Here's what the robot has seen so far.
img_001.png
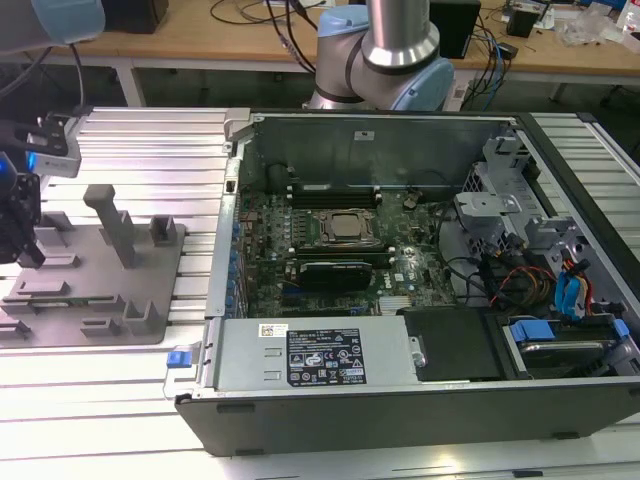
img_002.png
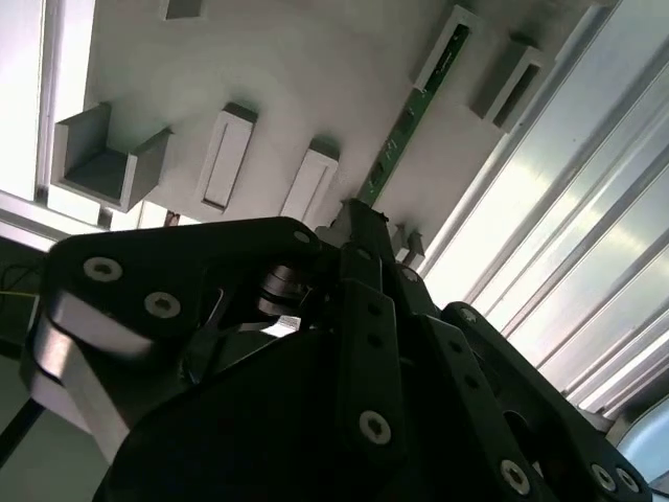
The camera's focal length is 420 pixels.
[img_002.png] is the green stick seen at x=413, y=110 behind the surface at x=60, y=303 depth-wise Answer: yes
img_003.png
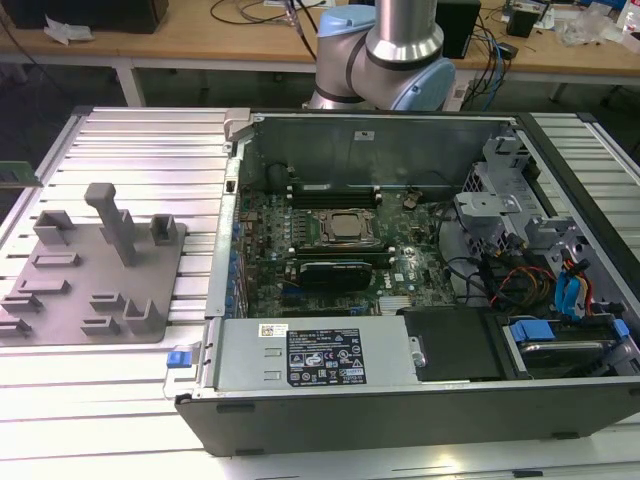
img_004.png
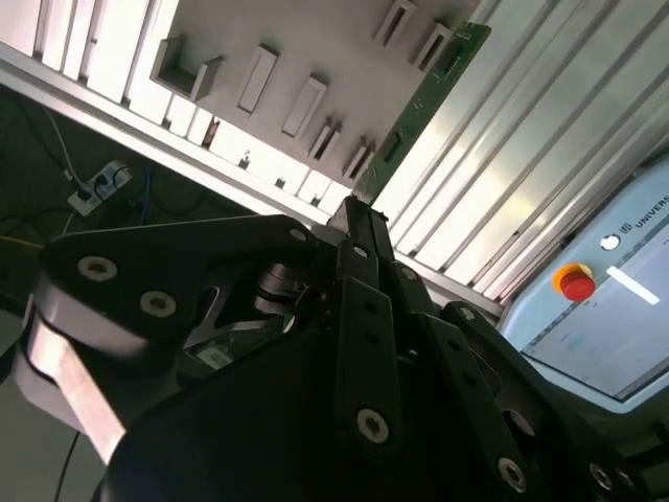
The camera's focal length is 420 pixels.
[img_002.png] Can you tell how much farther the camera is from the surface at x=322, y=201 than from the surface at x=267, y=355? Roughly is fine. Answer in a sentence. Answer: Subtracting the depth of the surface at x=267, y=355 from that of the surface at x=322, y=201 gives 0.16 m.
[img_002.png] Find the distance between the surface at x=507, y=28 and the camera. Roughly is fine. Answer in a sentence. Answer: The distance between the camera and the surface at x=507, y=28 comes out to 0.19 m.
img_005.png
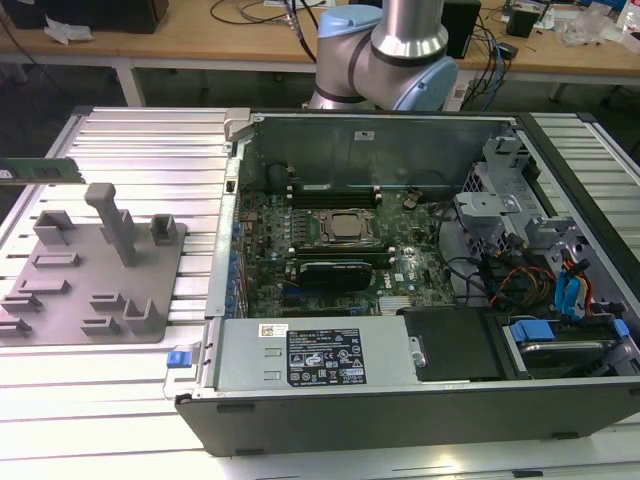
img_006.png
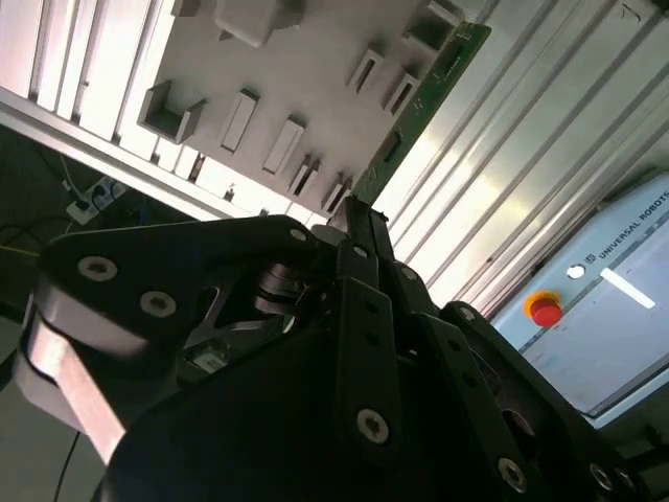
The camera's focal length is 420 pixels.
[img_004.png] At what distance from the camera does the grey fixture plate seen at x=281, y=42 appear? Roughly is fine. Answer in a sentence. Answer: The distance between the camera and the grey fixture plate seen at x=281, y=42 comes out to 0.34 m.
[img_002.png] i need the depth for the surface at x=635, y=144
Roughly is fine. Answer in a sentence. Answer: The surface at x=635, y=144 appears at a camera distance of 0.22 m.
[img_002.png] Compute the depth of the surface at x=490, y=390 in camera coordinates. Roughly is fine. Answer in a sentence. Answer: The surface at x=490, y=390 has a depth from the camera of 0.09 m.
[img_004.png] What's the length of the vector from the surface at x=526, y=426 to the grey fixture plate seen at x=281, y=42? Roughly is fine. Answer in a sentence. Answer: The real-world distance between the surface at x=526, y=426 and the grey fixture plate seen at x=281, y=42 is approximately 0.33 m.
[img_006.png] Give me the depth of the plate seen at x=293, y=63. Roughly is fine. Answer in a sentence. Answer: The plate seen at x=293, y=63 has a depth from the camera of 0.35 m.
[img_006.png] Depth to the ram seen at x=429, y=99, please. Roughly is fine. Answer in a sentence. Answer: The range from the camera to the ram seen at x=429, y=99 is 0.18 m.
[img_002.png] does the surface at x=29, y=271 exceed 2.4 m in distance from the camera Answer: no
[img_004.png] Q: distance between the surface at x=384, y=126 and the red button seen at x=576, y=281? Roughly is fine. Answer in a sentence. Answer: The straight-line distance between the surface at x=384, y=126 and the red button seen at x=576, y=281 is 0.24 m.
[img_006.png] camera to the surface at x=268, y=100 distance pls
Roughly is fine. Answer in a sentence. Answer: The z-distance from the camera to the surface at x=268, y=100 is 0.37 m.
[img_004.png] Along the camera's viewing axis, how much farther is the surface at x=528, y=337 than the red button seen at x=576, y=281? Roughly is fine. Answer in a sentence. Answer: Behind the red button seen at x=576, y=281, at a greater camera distance, sits the surface at x=528, y=337, by 0.06 m.
